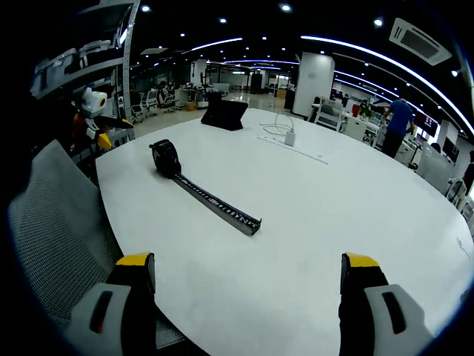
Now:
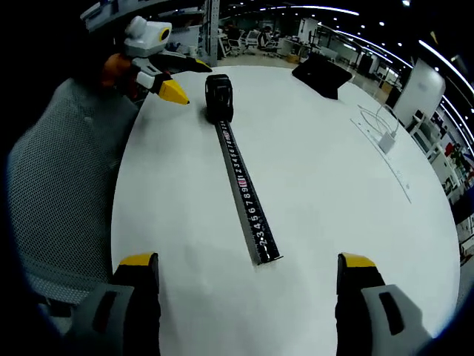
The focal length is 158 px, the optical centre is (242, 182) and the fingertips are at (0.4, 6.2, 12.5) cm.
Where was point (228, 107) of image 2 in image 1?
[176, 163]
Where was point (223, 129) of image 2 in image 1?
[180, 179]
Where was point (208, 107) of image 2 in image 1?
[159, 168]
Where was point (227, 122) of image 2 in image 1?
[180, 173]
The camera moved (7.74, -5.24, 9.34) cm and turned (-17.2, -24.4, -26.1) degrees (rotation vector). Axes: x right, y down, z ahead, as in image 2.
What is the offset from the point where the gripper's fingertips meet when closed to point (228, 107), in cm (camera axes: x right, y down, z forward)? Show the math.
In image 1: (176, 163)
Lens distortion: too large to triangulate
Depth by eye: about 26.0 cm
Right of the camera: about -2.5 cm
Down from the camera: about -13.4 cm
Offset = (right, down, depth) - fingertips = (-2.5, -13.4, 26.0) - (0.4, 6.2, 12.5) = (-2.9, -19.6, 13.5) cm
Between the fingers? no
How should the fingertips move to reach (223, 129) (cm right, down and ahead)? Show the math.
In image 1: (180, 179)
Lens distortion: too large to triangulate
Depth by eye: about 26.0 cm
Right of the camera: about -3.3 cm
Down from the camera: about -9.1 cm
Offset = (right, down, depth) - fingertips = (-3.3, -9.1, 26.0) - (0.4, 6.2, 12.5) = (-3.7, -15.3, 13.5) cm
Between the fingers? no
